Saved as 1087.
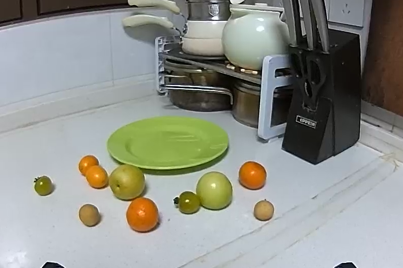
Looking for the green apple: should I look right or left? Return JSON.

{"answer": "left"}

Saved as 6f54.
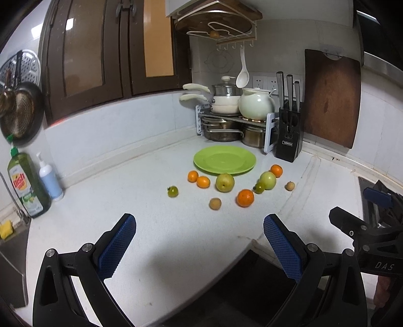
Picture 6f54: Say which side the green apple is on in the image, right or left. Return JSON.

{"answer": "right"}

